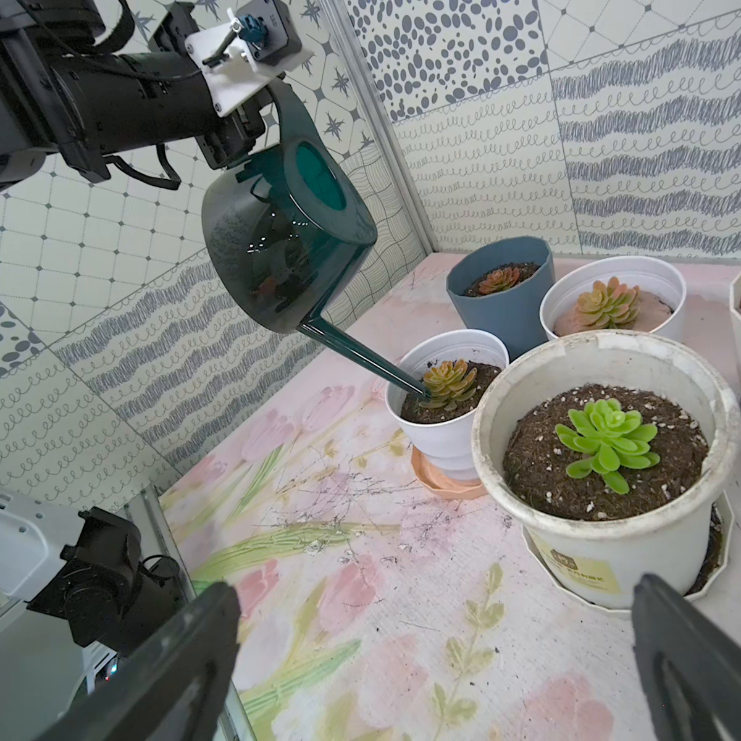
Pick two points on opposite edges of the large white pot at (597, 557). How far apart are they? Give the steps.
Actual size ≈ 15.6 cm
Opposite edges: (476, 418), (714, 499)
Apparent size = √((714 - 476)² + (499 - 418)²) = 251 px
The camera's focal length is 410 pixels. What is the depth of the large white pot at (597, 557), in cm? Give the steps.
Distance = focal length · actual size / apparent size = 410 · 15.6 / 251 = 25.5 cm
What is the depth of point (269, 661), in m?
0.400
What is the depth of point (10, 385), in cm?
57.5
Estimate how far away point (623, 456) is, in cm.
27.3
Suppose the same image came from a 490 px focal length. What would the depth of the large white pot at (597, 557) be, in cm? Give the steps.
Distance = focal length · actual size / apparent size = 490 · 15.6 / 251 = 30.5 cm
